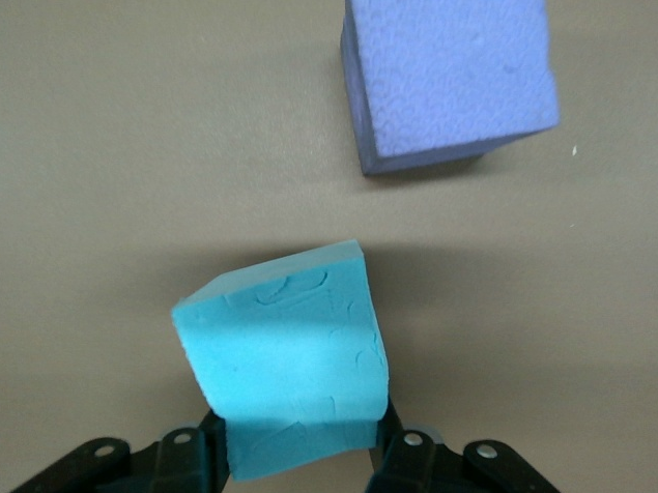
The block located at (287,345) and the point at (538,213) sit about 142 millimetres from each other.
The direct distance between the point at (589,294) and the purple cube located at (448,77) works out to 139 millimetres.
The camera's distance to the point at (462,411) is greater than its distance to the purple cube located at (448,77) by 78 millimetres.
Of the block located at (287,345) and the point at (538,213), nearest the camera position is the block located at (287,345).
